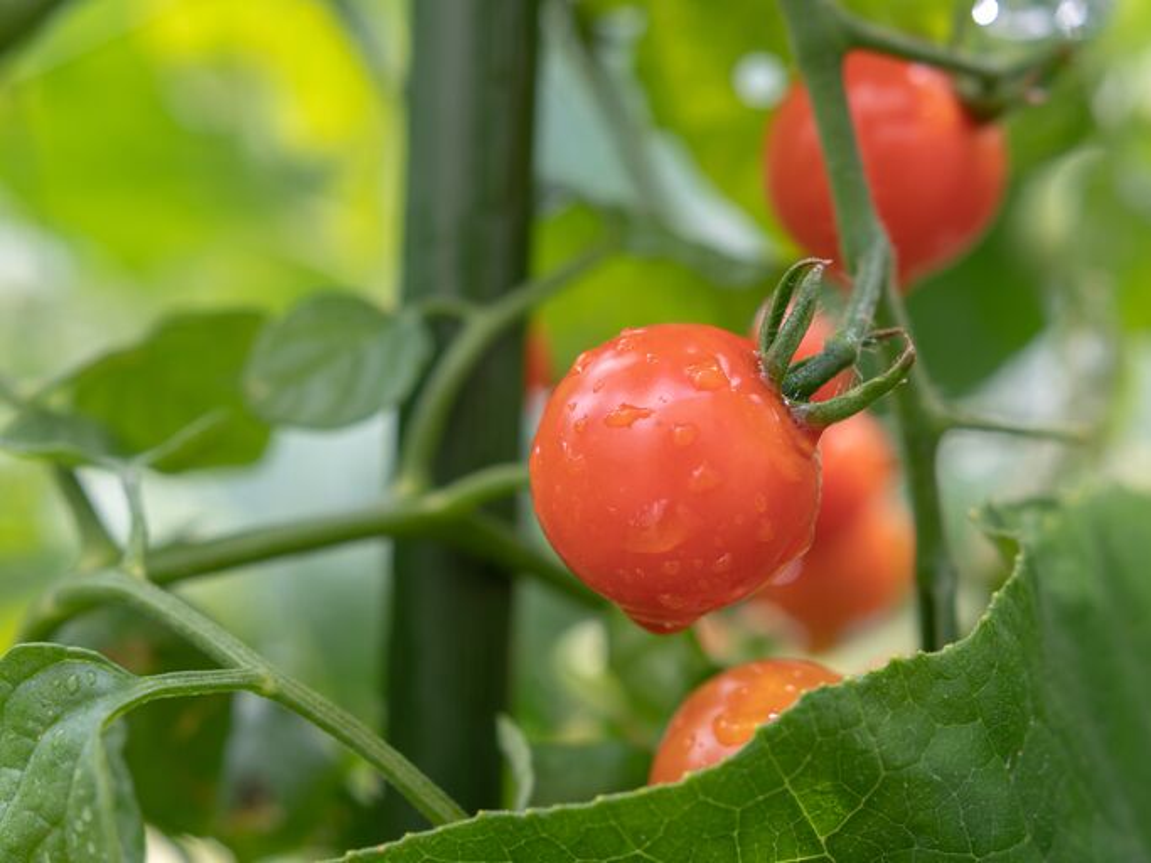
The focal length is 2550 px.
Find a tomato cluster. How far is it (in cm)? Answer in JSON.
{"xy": [728, 437], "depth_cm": 23.2}
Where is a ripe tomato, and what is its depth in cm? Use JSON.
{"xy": [674, 472], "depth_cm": 23.3}
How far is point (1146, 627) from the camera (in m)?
0.307
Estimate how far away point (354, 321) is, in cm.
30.7
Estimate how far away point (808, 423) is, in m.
0.237
